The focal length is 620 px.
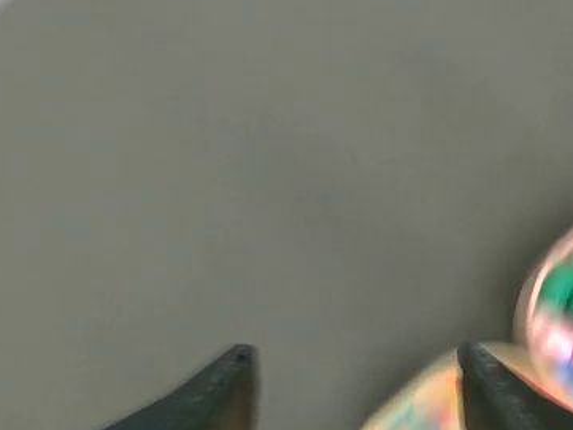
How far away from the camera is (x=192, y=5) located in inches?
13.09

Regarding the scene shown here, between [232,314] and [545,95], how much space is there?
7.19 inches

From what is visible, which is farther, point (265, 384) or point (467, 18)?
point (467, 18)

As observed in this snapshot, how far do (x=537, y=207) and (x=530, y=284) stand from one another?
0.045 metres

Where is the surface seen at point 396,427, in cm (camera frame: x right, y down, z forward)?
(4.6, 9.0, 25.3)

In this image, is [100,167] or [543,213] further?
[100,167]

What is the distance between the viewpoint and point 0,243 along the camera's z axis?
322mm

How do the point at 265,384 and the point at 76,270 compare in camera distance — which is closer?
the point at 265,384

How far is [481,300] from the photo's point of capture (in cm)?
27.7

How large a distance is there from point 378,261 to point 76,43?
0.191 m

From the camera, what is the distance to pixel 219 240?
30.4 cm

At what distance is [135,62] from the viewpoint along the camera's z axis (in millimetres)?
331

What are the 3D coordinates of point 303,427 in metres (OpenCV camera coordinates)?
(0.008, 0.098, 0.278)

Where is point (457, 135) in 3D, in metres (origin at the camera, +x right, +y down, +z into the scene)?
(0.082, -0.038, 0.296)

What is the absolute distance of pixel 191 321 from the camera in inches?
11.71

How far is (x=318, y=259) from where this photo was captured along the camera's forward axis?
0.964 feet

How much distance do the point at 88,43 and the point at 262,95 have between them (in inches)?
3.77

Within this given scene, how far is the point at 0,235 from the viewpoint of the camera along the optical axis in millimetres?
323

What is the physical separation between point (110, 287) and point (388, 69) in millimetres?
172

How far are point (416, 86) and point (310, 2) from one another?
0.069 m

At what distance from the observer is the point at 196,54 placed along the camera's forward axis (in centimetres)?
32.6
